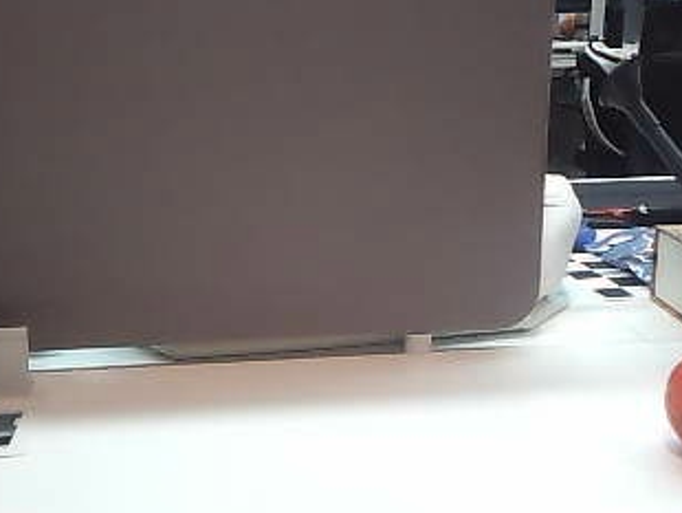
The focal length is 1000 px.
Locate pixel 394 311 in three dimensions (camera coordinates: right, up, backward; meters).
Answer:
(0.045, -0.046, -0.839)

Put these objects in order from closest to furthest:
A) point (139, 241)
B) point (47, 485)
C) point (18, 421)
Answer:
point (47, 485)
point (18, 421)
point (139, 241)

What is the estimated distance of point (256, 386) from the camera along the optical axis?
2.578 ft

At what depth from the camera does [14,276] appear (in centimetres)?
78.2

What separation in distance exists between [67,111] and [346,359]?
1.002 ft

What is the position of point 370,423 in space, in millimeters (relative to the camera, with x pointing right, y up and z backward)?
(21, -120, -724)

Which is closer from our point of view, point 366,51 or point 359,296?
point 366,51

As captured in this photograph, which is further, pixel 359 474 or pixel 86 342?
pixel 86 342

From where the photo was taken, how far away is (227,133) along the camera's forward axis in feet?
2.526

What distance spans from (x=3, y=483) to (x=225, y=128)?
1.001ft

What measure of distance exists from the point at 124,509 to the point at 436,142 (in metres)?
0.374

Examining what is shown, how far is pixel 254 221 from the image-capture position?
31.33 inches

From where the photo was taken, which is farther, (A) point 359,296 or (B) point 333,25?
(A) point 359,296

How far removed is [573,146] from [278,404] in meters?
3.081

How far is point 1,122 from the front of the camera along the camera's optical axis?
2.436 feet

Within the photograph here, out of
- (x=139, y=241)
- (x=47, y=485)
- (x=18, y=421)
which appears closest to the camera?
(x=47, y=485)

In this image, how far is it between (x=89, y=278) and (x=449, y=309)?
11.77 inches

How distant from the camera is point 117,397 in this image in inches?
30.15

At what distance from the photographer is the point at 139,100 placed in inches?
29.62

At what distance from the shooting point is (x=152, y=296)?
0.804m

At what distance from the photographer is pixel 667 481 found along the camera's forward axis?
0.646 metres

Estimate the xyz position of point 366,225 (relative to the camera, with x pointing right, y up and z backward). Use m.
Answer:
(0.020, 0.025, -0.810)

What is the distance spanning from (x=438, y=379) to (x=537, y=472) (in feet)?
0.529
